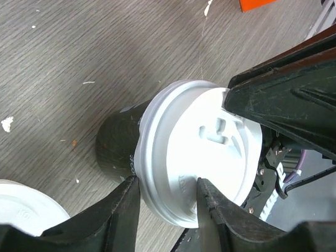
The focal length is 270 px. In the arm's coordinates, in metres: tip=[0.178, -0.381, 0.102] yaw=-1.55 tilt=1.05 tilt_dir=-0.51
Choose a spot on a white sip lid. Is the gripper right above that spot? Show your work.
White sip lid: at (200, 146)
Spot straight below the gripper: (167, 182)
Offset right in the picture: about 0.011 m
Offset up in the picture: about 0.021 m
Picture right, in the arm's axes = (cos(yaw), sin(yaw)) = (cos(-1.55), sin(-1.55)) = (0.021, -1.000)
Picture up, in the arm's axes = (-sin(yaw), cos(yaw)) = (1.000, 0.021)
Move = offset right * picture right + offset up * picture up = 0.011 * (0.021, -1.000) + 0.021 * (1.000, 0.021) = (0.021, -0.011) m
Goal = tip + move = (0.178, -0.381) + (0.021, -0.011) = (0.199, -0.392) m
Length of the move = sqrt(0.021^2 + (-0.011)^2) = 0.024 m
Lined up (within 0.02 m)? 0.024 >= 0.02, so no
